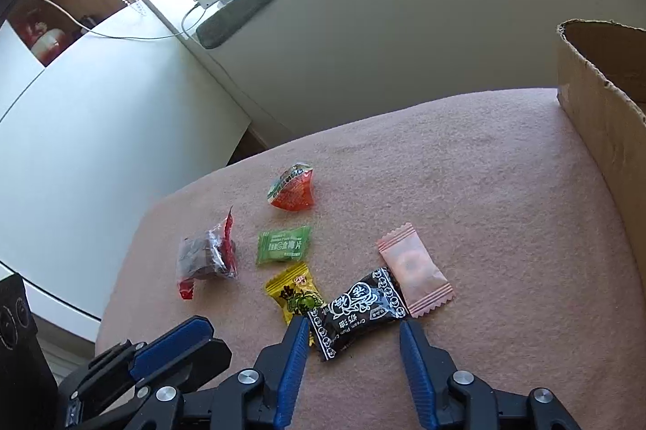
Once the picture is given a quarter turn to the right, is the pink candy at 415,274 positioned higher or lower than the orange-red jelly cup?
Lower
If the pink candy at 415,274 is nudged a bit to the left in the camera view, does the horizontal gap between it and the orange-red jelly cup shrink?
Yes
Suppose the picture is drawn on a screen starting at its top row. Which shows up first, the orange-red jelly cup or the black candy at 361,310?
The orange-red jelly cup
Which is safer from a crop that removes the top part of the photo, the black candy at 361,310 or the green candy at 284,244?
The black candy
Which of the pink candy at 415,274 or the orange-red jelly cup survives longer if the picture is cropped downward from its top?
The pink candy
